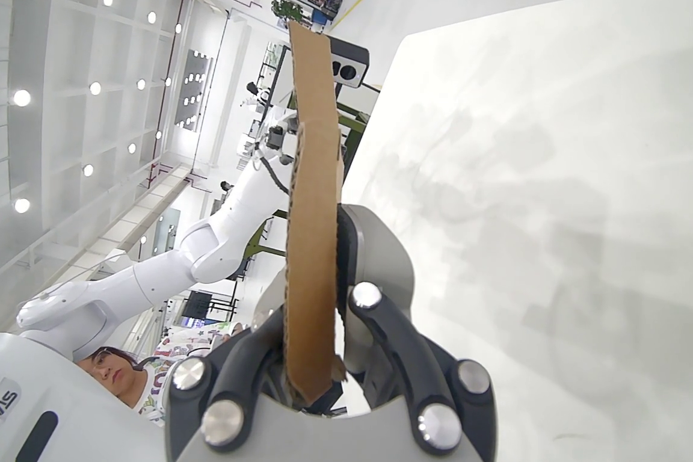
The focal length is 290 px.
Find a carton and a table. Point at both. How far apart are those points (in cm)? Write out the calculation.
Carton: at (313, 161), depth ≈ 9.5 cm
Table: at (538, 161), depth ≈ 24.7 cm
Difference across the image ≈ 18.3 cm
Depth difference = 24.7 − 9.5 = 15.2 cm
Distance = √(difference across the image² + depth difference²) = √(18.3² + 15.2²) = 23.8 cm
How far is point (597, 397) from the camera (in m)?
0.162
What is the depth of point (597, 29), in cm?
21.6
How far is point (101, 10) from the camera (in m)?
3.498
